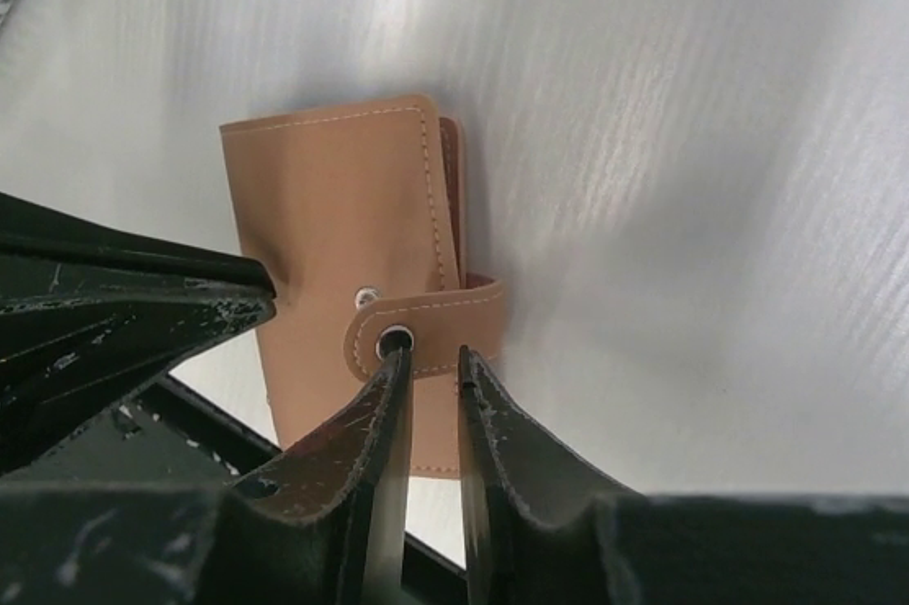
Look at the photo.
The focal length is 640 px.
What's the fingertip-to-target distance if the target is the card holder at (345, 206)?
Approximately 5.0 cm.
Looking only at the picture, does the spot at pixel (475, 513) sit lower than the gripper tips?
Yes.
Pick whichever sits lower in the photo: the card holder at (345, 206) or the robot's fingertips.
The robot's fingertips.
